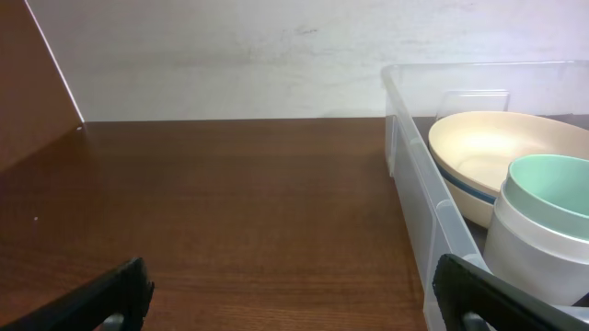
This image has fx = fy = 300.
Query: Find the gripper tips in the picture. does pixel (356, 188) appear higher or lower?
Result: higher
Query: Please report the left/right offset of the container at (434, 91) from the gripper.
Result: right 20.6 centimetres
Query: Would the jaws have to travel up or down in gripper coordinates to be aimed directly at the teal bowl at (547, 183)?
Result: down
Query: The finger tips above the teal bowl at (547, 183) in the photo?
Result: no
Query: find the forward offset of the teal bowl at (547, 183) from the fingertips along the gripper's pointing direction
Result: 13.1 centimetres
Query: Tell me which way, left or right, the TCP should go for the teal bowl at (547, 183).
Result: right
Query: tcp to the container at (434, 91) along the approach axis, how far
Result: 37.4 centimetres
